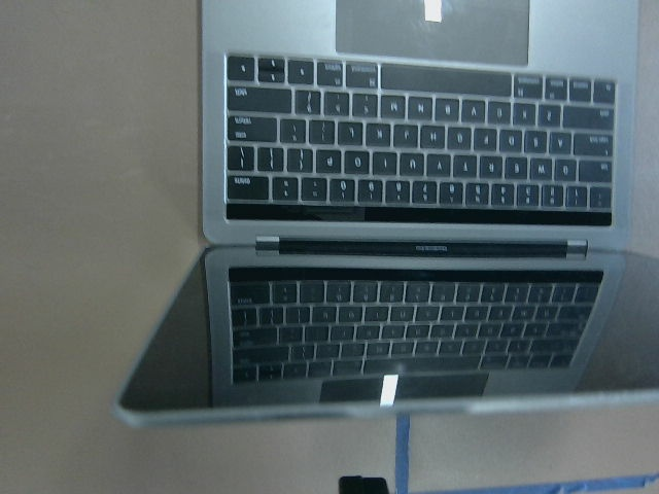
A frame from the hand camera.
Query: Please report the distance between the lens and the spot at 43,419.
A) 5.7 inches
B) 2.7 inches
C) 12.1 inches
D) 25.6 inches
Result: C)
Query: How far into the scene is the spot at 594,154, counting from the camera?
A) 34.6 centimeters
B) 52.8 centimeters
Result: A)
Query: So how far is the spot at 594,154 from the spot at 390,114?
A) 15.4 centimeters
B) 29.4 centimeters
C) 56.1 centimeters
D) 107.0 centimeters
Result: A)
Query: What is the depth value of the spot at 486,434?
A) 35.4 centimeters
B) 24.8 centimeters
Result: A)
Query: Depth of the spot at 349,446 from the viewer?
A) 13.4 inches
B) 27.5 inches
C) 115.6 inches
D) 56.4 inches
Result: A)
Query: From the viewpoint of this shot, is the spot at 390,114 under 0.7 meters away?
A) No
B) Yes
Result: B)
